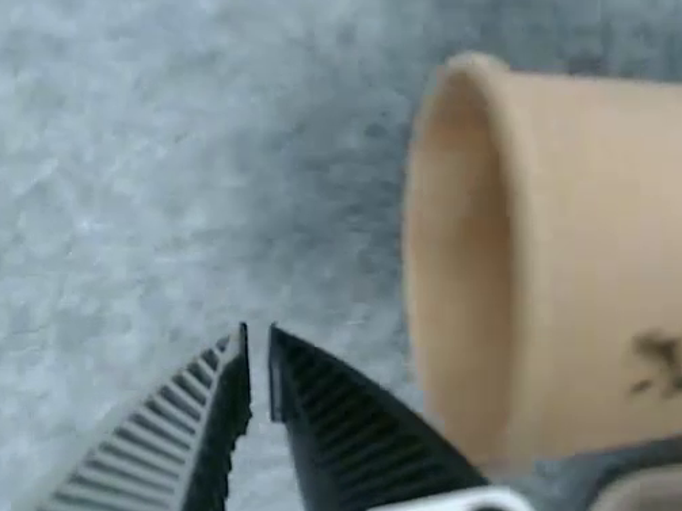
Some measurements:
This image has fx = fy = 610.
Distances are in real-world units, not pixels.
Query: distance the spot at column 193, row 129 and the spot at column 76, row 391
Result: Approximately 76 millimetres.
Query: I need the actual distance from the spot at column 27, row 293 to the spot at column 347, row 302, not the on-screen one.
Result: 83 millimetres or so.
Query: What is the depth value of the spot at column 320, row 209?
Result: Approximately 150 millimetres.
